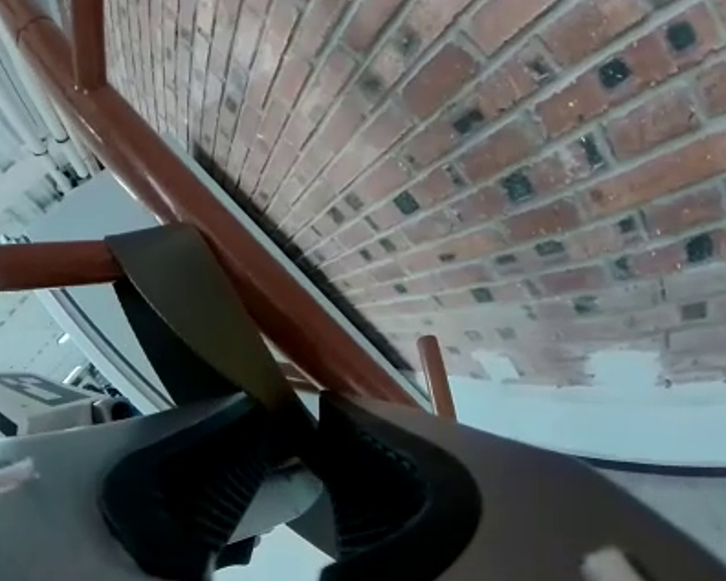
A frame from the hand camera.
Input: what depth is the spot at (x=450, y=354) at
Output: 0.792 metres.
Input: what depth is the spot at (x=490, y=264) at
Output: 0.477 metres.
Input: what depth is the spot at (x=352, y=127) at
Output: 0.404 metres.
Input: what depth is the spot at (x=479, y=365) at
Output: 0.743 metres.
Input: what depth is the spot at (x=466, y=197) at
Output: 0.404 metres.
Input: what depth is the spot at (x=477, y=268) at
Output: 0.503 metres.
